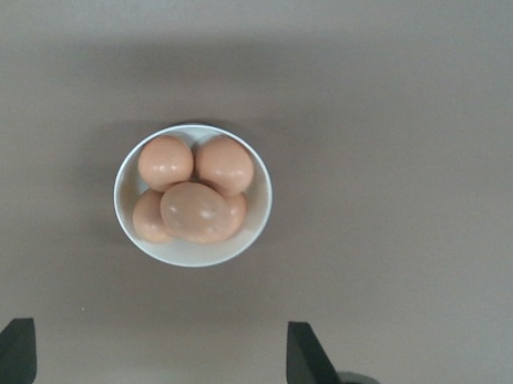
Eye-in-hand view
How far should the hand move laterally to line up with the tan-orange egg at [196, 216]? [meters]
Right: 0.014 m
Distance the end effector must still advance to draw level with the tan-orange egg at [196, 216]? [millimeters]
141 mm
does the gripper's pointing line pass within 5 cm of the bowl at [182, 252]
Yes
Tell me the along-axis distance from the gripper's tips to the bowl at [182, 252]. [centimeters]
18.4 cm
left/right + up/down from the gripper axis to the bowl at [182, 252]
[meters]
Right: 0.003 m, then down: 0.024 m
